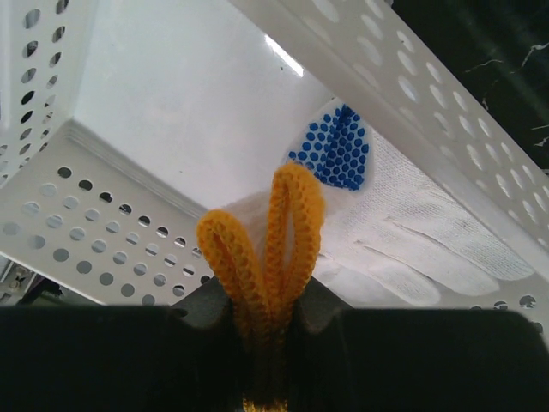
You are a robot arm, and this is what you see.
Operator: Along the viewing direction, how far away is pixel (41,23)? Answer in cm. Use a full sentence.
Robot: The distance from the camera to pixel (41,23) is 12.6 centimeters.
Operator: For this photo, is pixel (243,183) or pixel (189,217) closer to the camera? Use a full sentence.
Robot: Weighing pixel (243,183) against pixel (189,217) for camera distance, the nearer is pixel (243,183).
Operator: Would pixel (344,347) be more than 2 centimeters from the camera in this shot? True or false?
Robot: true
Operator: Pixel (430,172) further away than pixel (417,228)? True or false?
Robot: false
